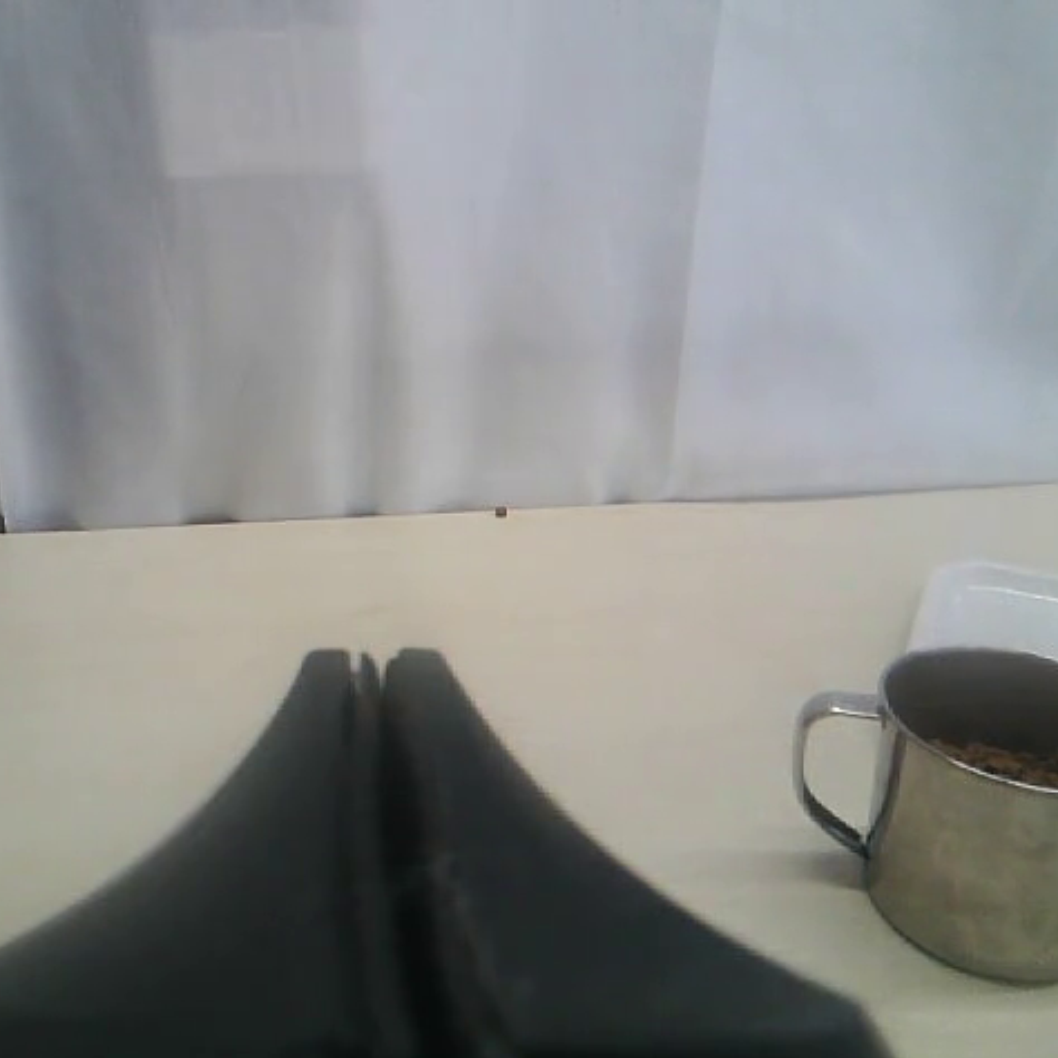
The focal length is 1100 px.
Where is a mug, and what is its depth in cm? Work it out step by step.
Pixel: (985, 864)
Edges: (950, 650), (950, 963)
Span in the image = 963 - 650 = 313 px
Actual span ≈ 9.9 cm
Depth = focal length × actual span / span in the image = 1100 × 9.9 / 313 = 34.8 cm
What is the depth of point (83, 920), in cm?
6.4
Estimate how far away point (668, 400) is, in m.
0.658
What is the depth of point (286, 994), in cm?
5.5
